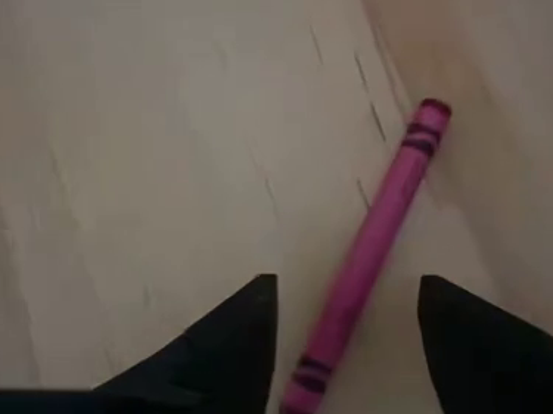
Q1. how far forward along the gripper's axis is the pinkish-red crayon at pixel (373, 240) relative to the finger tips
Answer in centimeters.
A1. 0.7cm.

